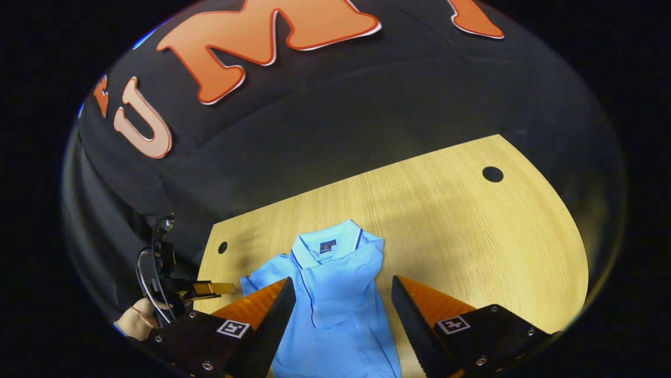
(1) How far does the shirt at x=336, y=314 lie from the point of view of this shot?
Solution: 26.1 cm.
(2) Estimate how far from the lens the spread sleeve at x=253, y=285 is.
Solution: 39.6 cm.
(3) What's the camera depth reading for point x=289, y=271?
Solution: 38.8 cm.
